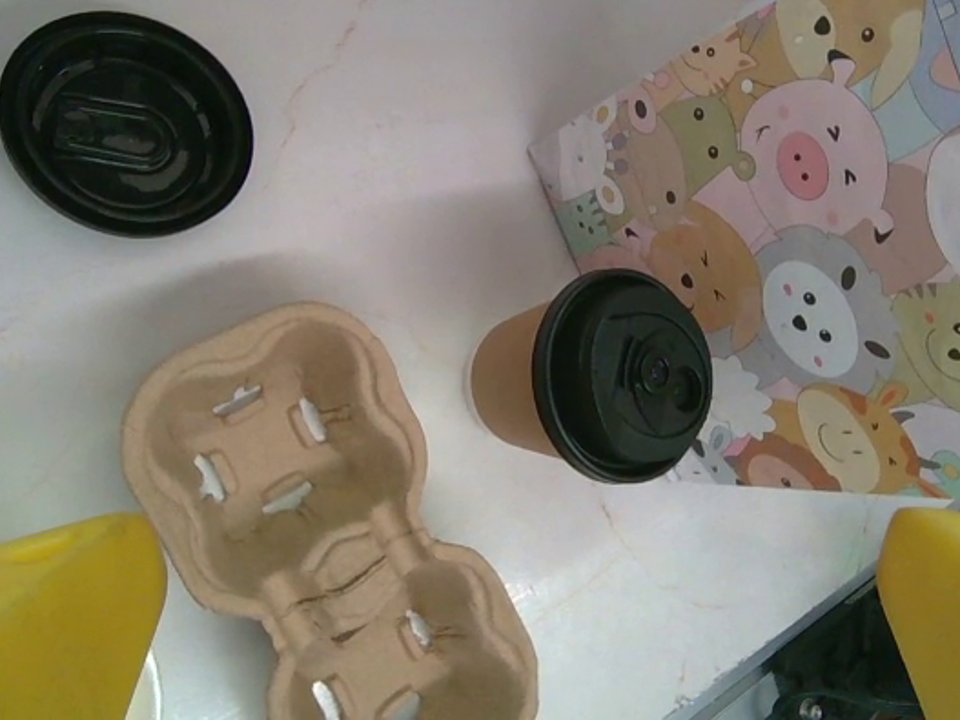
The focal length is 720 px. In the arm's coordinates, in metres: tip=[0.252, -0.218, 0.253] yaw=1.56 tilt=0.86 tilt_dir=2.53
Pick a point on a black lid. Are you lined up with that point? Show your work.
Black lid: pixel (124, 123)
Spot straight below the gripper: (205, 485)
Error right in the image ≈ -0.042 m
Error up in the image ≈ 0.143 m
Image right, in the arm's axes = (cos(yaw), sin(yaw)) = (cos(1.56), sin(1.56)) = (0.011, 1.000)
Image up, in the arm's axes = (-sin(yaw), cos(yaw)) = (-1.000, 0.011)
Move = error right × image right + error up × image up = -0.042 × (0.011, 1.000) + 0.143 × (-1.000, 0.011) = (-0.143, -0.040) m
Goal = tip + move = (0.252, -0.218) + (-0.143, -0.040) = (0.109, -0.258) m
Distance to move = √((-0.143)² + (-0.040)²) = 0.148 m
Lined up (within 0.02 m)? 0.148 ≥ 0.02, so no
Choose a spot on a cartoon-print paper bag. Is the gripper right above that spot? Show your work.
Cartoon-print paper bag: pixel (853, 177)
Spot straight below the gripper: (205, 485)
Error right in the image ≈ 0.181 m
Error up in the image ≈ 0.105 m
Image right, in the arm's axes = (cos(yaw), sin(yaw)) = (cos(1.56), sin(1.56)) = (0.011, 1.000)
Image up, in the arm's axes = (-sin(yaw), cos(yaw)) = (-1.000, 0.011)
Move = error right × image right + error up × image up = 0.181 × (0.011, 1.000) + 0.105 × (-1.000, 0.011) = (-0.103, 0.182) m
Goal = tip + move = (0.252, -0.218) + (-0.103, 0.182) = (0.149, -0.036) m
Distance to move = √((-0.103)² + 0.182²) = 0.209 m
Lined up (within 0.02 m)? 0.209 ≥ 0.02, so no
